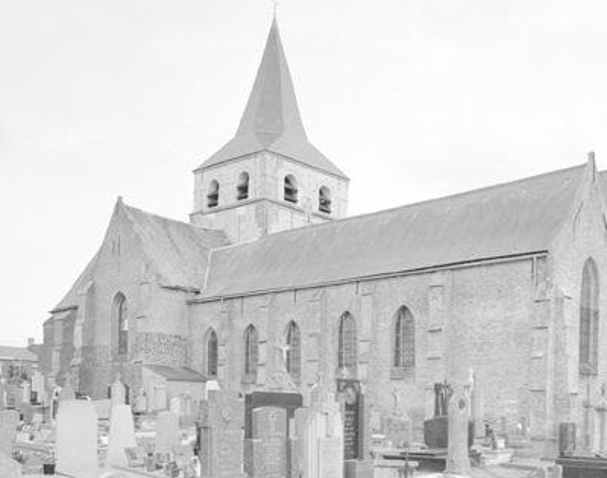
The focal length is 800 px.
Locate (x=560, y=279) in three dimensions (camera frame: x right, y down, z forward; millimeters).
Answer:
(7730, 1227, 23498)

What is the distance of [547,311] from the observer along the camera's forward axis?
2255 cm

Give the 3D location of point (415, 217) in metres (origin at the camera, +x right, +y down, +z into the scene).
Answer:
(4.16, -0.79, 29.66)

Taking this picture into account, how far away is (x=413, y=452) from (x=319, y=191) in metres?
26.6

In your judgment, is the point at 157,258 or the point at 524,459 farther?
the point at 157,258

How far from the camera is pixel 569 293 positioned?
2402 cm

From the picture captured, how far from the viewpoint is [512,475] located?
51.1ft

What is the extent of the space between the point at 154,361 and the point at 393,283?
37.8ft

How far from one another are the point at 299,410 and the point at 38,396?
18339 mm

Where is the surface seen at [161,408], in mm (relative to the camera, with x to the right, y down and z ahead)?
(-4954, 5976, 28362)

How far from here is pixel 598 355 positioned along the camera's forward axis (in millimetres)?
25784

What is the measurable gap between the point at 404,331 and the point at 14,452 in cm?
1450

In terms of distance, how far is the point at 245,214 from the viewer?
40155mm

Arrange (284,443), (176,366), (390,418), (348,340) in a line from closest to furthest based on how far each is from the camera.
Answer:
1. (284,443)
2. (390,418)
3. (348,340)
4. (176,366)

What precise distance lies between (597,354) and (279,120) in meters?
22.1

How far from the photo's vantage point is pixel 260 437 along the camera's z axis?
9842 mm

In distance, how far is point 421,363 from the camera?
25529 mm

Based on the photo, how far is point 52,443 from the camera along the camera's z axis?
16793mm

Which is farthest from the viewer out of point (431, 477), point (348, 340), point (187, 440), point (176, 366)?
point (176, 366)

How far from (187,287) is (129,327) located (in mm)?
2975

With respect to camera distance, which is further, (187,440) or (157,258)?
(157,258)

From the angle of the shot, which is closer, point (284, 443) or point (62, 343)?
point (284, 443)

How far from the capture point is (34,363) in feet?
249
